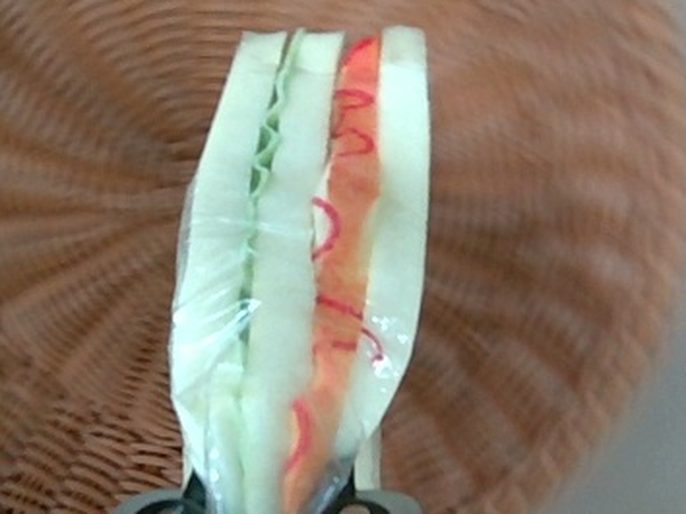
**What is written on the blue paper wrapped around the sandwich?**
The sandwich isn't wrapped in blue paper; its wrapping is clear plastic.

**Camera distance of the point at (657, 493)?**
31 centimetres

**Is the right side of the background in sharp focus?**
No, the background on the right side looks blurred.

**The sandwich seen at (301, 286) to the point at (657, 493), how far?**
24 centimetres

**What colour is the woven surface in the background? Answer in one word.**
Brown

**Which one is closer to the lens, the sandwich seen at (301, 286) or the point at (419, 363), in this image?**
the sandwich seen at (301, 286)

